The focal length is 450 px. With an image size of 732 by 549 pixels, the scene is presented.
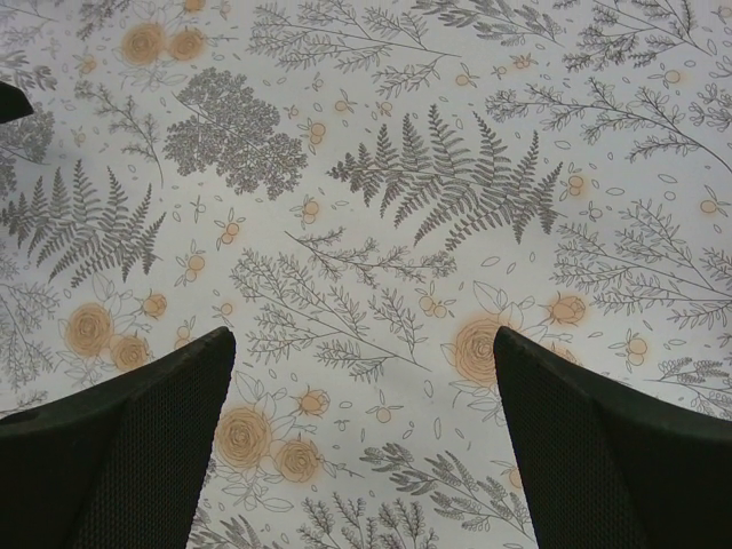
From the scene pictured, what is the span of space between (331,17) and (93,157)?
0.722 feet

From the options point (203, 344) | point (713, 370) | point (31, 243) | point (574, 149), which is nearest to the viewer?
point (203, 344)

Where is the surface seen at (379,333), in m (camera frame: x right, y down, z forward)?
(0.008, 0.035, 0.297)

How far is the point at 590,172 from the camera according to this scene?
28.9 centimetres

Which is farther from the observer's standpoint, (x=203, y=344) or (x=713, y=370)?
(x=713, y=370)

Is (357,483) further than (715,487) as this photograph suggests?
Yes

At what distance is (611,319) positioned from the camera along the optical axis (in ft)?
0.89

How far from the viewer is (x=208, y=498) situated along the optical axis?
0.30 meters

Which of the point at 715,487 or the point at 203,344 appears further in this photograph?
the point at 203,344

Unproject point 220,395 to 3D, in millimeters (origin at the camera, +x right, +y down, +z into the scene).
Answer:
(-44, 35, 135)

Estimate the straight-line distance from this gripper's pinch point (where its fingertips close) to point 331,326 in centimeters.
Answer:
15.6

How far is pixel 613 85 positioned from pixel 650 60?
0.094ft

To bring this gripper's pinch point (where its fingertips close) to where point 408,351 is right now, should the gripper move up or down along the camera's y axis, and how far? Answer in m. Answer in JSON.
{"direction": "down", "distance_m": 0.028}

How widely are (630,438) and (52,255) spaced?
408 mm

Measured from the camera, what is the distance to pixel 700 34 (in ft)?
0.95

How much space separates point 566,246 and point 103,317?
0.33 meters

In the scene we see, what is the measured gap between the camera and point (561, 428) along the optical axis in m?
0.10

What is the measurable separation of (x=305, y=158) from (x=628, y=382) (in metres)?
0.26

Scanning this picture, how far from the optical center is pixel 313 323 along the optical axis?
0.31 metres

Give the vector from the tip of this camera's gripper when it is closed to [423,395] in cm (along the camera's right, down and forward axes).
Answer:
(3.8, 5.4, 13.6)

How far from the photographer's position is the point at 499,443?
0.27 metres

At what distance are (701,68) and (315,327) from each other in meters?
0.30

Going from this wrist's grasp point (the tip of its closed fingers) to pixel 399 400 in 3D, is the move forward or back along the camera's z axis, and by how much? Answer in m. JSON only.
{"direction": "forward", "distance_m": 0.138}

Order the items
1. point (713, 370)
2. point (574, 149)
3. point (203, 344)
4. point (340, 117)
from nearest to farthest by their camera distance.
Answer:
1. point (203, 344)
2. point (713, 370)
3. point (574, 149)
4. point (340, 117)

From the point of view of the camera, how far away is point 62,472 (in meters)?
0.07

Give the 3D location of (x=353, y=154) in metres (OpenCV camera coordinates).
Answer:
(-0.009, -0.089, 0.320)

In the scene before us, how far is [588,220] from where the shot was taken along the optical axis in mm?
284
